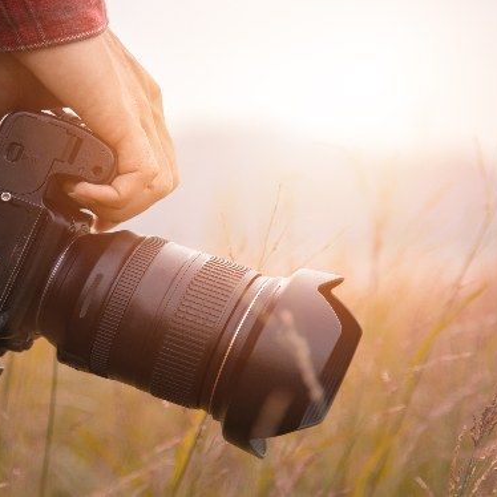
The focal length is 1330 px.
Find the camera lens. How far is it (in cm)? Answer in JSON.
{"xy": [201, 332], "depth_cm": 70.5}
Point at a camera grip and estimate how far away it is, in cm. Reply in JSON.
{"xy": [44, 154], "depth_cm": 68.9}
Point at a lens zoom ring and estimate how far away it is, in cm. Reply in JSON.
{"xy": [194, 331], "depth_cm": 70.6}
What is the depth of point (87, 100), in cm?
64.6
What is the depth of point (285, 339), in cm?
67.9
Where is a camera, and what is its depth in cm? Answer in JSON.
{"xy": [114, 294], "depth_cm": 71.5}
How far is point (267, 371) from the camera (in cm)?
68.0
